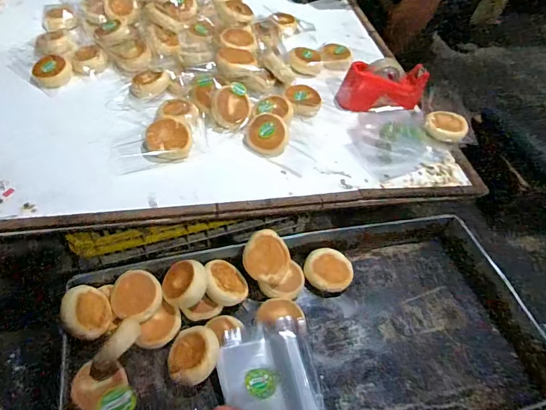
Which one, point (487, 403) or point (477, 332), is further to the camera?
point (477, 332)

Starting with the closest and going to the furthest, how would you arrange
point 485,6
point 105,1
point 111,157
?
1. point 111,157
2. point 105,1
3. point 485,6

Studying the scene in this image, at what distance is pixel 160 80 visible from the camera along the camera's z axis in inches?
35.46

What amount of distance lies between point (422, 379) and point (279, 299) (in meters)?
0.29

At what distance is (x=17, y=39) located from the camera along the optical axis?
989mm

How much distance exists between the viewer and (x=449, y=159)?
971 mm

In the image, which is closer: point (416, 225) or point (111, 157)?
point (111, 157)

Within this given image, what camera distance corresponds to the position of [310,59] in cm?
108.0

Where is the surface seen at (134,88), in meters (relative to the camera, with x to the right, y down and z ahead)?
(-0.335, -0.280, 0.899)

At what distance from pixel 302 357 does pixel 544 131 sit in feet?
3.12

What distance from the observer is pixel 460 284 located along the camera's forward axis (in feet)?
2.90

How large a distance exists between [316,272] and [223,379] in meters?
0.28

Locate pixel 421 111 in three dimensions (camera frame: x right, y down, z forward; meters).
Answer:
(0.383, -0.247, 1.069)

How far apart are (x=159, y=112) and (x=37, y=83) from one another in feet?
1.11

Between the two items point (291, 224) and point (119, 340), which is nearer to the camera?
point (119, 340)

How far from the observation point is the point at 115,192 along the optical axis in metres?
0.74

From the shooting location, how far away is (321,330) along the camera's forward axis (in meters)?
0.78

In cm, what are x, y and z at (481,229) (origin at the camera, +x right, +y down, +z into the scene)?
(61.5, 7.0, 125.5)

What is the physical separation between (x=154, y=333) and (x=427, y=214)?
0.63 meters

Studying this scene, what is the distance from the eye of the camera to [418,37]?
146.8cm

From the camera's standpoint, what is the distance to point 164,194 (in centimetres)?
75.1

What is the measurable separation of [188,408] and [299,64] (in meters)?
0.86

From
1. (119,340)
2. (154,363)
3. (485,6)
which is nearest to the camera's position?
(119,340)
